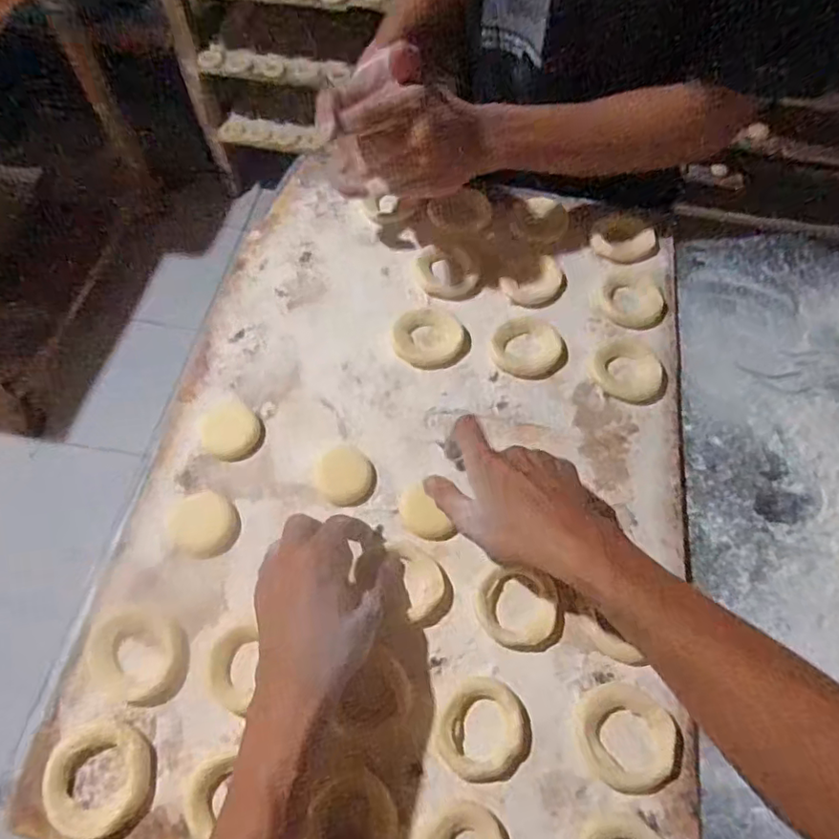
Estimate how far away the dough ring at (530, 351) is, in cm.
52.4
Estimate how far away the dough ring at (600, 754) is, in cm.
38.2
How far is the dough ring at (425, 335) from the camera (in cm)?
52.7
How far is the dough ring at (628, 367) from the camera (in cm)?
52.4
